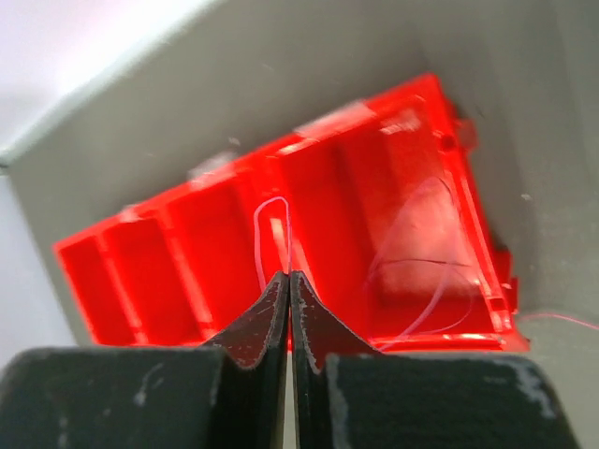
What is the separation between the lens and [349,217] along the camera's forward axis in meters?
0.30

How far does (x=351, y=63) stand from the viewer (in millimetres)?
274

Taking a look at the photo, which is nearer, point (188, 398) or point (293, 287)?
point (188, 398)

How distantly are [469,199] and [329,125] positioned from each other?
0.09 m

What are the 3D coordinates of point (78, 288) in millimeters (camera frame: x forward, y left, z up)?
(462, 282, -78)

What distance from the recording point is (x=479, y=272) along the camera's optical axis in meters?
0.19

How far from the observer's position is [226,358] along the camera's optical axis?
0.03m

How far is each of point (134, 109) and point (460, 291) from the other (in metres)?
0.39

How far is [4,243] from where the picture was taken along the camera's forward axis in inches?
27.78

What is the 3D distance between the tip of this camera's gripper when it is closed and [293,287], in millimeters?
28

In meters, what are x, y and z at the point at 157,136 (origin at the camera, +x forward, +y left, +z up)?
(0.413, 0.160, 0.104)

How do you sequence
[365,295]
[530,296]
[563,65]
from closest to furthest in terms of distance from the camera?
[563,65]
[530,296]
[365,295]

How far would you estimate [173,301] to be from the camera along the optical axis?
430mm

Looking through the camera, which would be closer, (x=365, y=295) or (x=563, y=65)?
(x=563, y=65)

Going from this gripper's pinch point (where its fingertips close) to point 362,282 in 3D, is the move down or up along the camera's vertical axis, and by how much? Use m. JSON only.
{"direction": "down", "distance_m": 0.025}

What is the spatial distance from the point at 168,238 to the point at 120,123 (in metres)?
0.21

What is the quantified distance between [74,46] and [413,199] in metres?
0.39

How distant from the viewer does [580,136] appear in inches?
8.38

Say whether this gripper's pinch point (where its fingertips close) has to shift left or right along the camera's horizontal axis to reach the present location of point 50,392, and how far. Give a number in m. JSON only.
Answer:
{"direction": "left", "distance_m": 0.018}

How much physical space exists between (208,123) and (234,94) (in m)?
0.04

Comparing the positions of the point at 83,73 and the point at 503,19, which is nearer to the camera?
the point at 503,19

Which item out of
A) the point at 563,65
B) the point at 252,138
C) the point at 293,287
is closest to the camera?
the point at 293,287

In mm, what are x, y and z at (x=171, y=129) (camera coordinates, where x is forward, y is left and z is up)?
(398, 139, 107)

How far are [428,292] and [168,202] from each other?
22.4 cm

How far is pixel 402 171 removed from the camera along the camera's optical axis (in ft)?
0.89

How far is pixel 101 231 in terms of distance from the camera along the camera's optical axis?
0.38 metres

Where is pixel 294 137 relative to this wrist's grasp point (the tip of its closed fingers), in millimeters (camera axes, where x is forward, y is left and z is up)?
(76, -1, 75)
